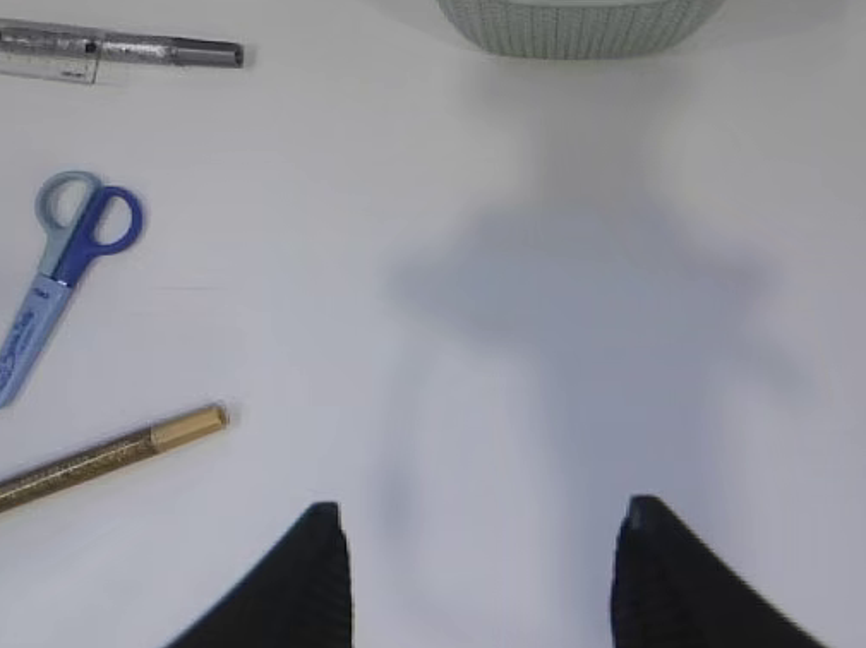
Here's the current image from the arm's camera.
What side-to-side motion aligns the claw with the scissors? Report lengths in millimetres. A rough figure will do. -> 194 mm left
How far does the hand need to go straight ahead to be even with the scissors? Report lengths in millimetres. A rough figure will do. -> 308 mm
